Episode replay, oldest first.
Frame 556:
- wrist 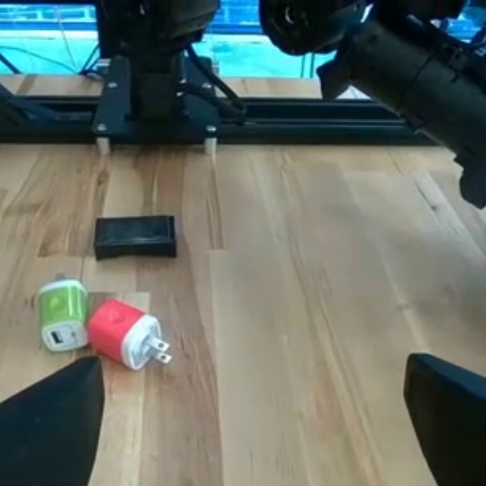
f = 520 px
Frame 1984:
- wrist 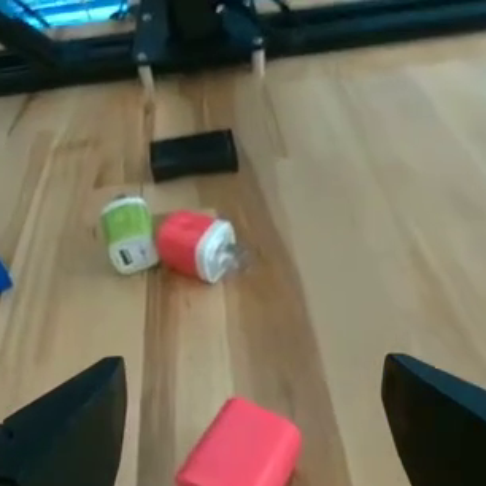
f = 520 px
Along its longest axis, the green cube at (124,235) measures 0.044 m.
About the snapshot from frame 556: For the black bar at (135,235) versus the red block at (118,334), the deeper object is the black bar.
